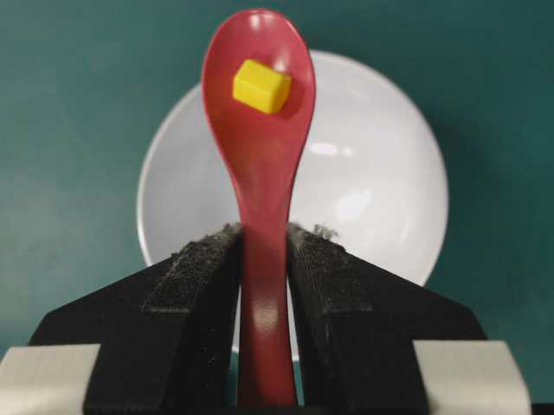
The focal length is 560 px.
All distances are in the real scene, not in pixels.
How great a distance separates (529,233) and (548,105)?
74 millimetres

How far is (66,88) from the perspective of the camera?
374 mm

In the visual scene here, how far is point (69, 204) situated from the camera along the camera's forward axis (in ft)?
1.189

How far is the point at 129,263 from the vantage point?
0.351 metres

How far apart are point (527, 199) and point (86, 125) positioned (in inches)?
10.78

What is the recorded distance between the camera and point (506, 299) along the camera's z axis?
0.307 metres

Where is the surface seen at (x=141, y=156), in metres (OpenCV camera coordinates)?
(-0.084, -0.038, 0.359)

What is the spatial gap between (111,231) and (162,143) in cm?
9.7

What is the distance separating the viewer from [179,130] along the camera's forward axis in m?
0.286

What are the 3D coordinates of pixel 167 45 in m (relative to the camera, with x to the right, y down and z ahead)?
(-0.069, -0.111, 0.366)

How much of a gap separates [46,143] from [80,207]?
0.051 m

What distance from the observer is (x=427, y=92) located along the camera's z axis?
13.07 inches

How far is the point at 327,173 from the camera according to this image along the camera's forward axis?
1.034 feet

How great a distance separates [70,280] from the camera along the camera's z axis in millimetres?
355

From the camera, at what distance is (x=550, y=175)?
0.313 m

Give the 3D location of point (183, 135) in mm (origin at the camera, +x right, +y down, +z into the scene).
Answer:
(-46, -41, 289)

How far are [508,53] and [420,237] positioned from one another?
13.8 cm

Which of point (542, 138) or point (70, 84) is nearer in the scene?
point (542, 138)

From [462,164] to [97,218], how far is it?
0.740ft

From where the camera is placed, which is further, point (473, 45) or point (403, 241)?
point (473, 45)

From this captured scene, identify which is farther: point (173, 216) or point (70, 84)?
point (70, 84)
